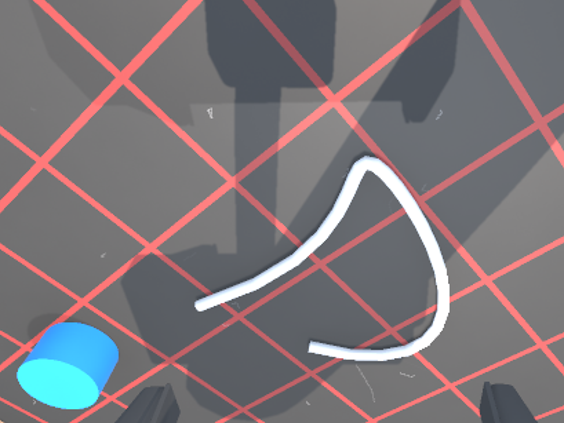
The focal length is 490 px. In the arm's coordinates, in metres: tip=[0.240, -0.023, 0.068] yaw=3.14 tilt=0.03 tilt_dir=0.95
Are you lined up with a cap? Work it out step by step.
Cap: pixel (69, 365)
Where the gripper would land: (343, 192)
Offset right in the picture ≈ -0.139 m
Offset up in the picture ≈ -0.085 m
Picture right, in the arm's axes = (cos(yaw), sin(yaw)) = (cos(3.14), sin(3.14)) = (-1.000, 0.002)
Picture up, in the arm's axes = (-sin(yaw), cos(yaw)) = (-0.002, -1.000)
Move = offset right × picture right + offset up × picture up = -0.139 × (-1.000, 0.002) + (-0.085) × (-0.002, -1.000) = (0.139, 0.085) m
Target = tip + move = (0.240, -0.023) + (0.139, 0.085) = (0.379, 0.062) m
Distance to move = √(0.139² + 0.085²) = 0.163 m
Lined up (within 0.02 m)? 0.163 ≥ 0.02, so no
